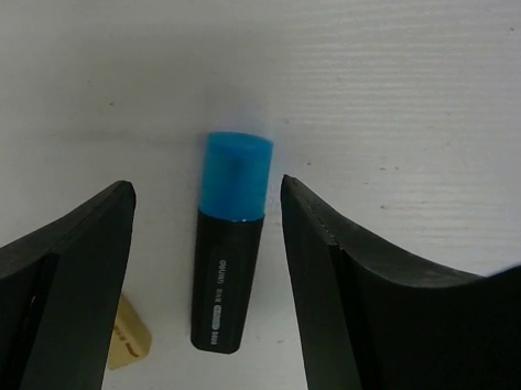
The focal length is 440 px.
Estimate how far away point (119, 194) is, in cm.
12.7
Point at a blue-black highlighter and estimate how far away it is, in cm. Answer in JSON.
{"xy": [238, 156], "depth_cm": 16.4}
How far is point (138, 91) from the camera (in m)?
0.17
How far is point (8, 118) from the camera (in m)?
0.18
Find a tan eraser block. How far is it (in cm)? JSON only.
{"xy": [130, 340], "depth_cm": 20.0}
